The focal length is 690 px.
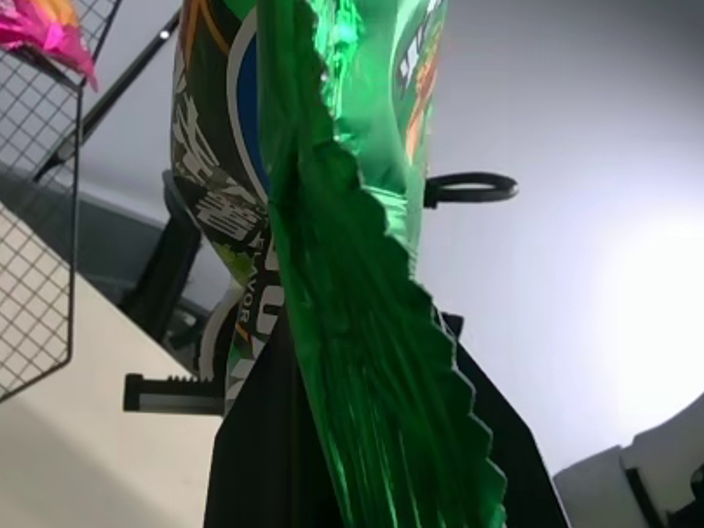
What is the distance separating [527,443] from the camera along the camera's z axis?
0.072 metres

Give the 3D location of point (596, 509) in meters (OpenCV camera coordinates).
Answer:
(0.126, 0.127, 0.376)

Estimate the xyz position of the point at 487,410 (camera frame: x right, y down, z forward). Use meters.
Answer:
(0.014, 0.015, 0.073)

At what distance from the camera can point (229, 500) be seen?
0.066 meters

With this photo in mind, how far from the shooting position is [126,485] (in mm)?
495

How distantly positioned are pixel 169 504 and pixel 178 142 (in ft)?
1.464

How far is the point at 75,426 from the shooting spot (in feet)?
1.646

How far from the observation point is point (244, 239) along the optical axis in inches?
5.70

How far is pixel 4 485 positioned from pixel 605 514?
1.094 feet

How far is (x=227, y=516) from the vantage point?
65mm

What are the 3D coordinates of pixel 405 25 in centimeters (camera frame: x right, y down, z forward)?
(0.6, -2.9, 8.2)

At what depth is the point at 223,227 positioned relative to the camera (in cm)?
14.5

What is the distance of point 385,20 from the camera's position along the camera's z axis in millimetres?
79

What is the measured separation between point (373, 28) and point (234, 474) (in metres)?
0.051

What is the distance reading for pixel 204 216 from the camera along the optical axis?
0.146m
